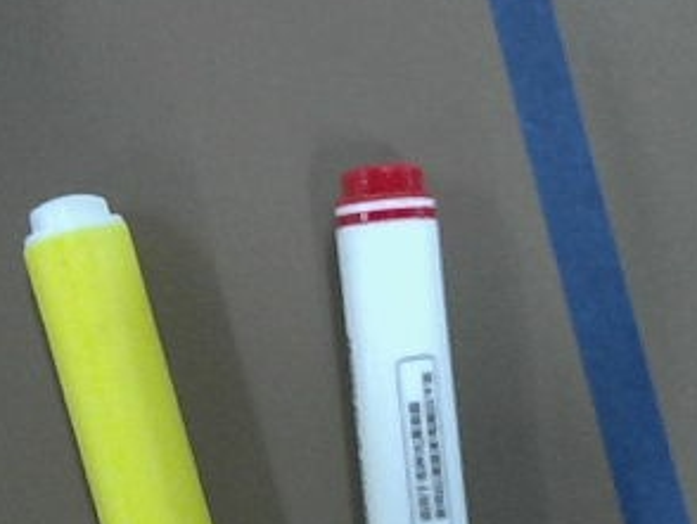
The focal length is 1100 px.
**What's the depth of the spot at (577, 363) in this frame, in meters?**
0.174 meters

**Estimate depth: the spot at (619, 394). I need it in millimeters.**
173 millimeters

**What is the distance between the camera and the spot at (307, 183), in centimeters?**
17.8 centimeters

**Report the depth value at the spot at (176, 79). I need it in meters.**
0.181 meters

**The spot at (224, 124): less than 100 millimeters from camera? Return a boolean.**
false

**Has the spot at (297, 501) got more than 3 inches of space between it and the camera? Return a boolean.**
true

